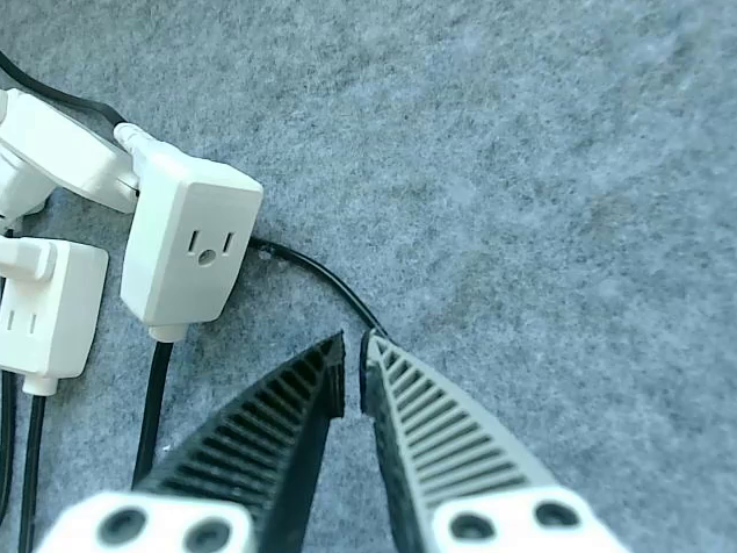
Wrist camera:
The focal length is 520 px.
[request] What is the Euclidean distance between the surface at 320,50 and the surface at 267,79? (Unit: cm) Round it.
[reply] ~2 centimeters
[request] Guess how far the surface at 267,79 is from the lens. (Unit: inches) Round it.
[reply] Its depth is about 7 inches.
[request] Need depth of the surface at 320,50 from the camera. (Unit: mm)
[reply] 177 millimeters, roughly.
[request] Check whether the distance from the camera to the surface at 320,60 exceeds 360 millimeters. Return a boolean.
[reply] False
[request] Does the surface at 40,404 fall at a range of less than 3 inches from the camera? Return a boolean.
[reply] False
